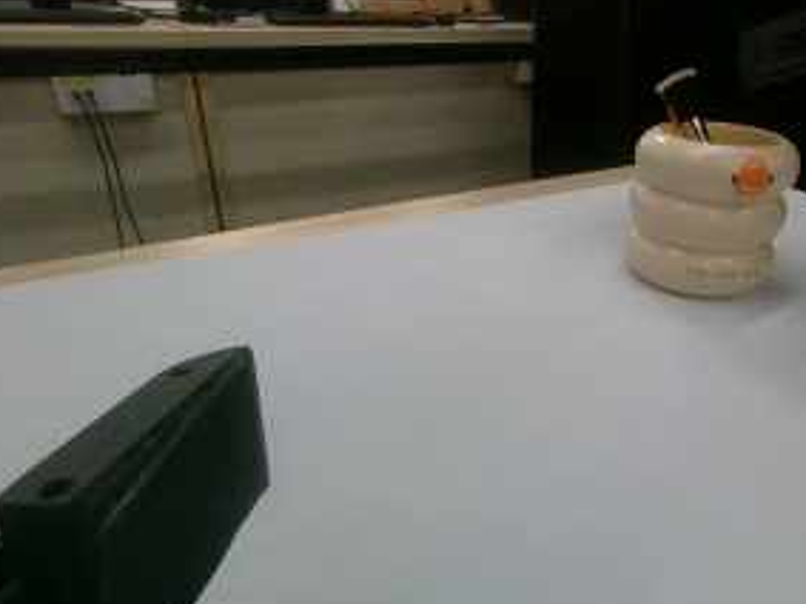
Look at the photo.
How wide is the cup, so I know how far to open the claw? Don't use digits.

ten centimetres

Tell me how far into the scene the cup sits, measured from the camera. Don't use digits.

thirty-eight centimetres

